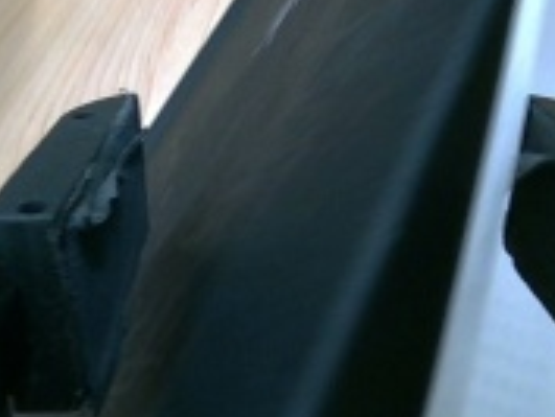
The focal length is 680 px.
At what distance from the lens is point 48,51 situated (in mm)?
272

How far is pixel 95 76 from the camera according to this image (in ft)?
0.856

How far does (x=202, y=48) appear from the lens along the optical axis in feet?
0.843

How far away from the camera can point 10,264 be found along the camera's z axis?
72 millimetres

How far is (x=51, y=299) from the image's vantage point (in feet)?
0.239

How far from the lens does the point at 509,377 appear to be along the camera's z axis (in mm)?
181

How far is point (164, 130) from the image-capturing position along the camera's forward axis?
0.756 ft

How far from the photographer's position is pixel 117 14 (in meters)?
0.276

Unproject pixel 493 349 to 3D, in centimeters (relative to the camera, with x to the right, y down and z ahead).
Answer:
(5.8, 3.8, 18.4)

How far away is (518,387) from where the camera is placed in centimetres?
17.9

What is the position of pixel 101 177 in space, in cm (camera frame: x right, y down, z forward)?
(-2.1, -0.4, 8.1)
